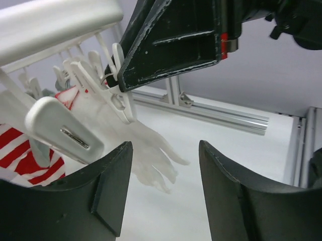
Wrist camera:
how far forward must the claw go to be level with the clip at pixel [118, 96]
3.5 cm.

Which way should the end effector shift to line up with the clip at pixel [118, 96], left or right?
Left.

